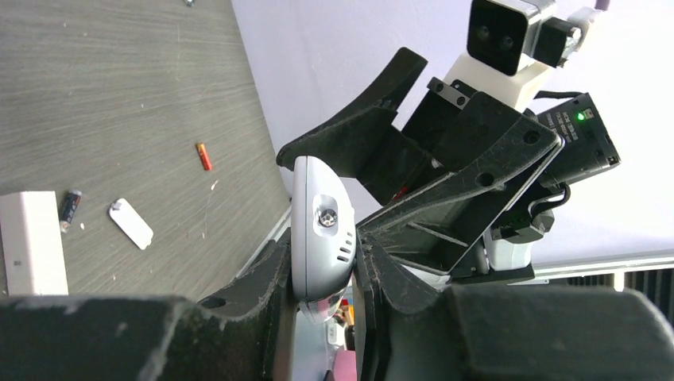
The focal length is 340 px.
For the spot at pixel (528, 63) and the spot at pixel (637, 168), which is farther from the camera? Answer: spot at pixel (637, 168)
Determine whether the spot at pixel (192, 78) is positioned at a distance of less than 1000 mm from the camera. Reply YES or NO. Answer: YES
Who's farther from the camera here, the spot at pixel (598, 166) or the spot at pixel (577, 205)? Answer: spot at pixel (577, 205)
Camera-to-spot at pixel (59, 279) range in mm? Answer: 271
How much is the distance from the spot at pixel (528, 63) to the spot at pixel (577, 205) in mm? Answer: 737
